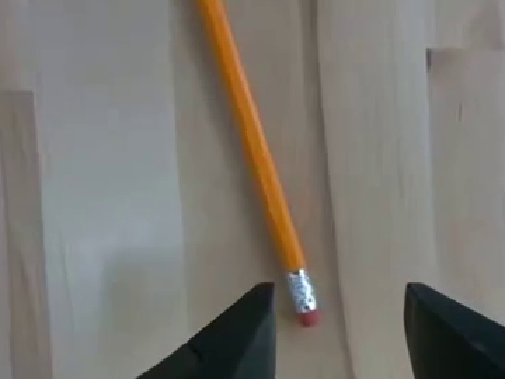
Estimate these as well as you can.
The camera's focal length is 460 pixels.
Is the gripper's aim off the orange pencil seen at (x=258, y=156) by no more than 2 cm? -> no
Would a 3.3 cm advance of the TCP along its approach vector fall short of the orange pencil seen at (x=258, y=156)? -> yes
